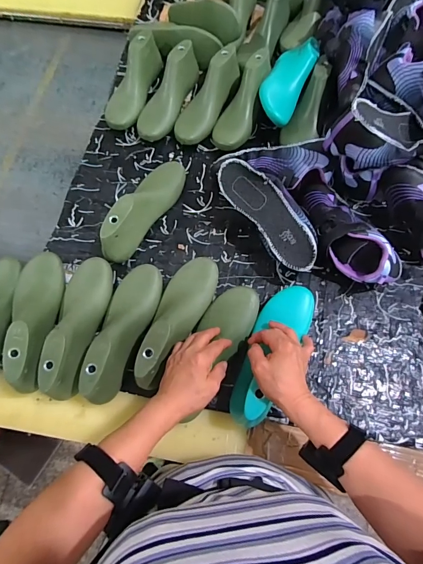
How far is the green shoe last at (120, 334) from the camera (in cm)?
55.6
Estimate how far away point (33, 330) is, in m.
0.523
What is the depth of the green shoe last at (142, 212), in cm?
64.7
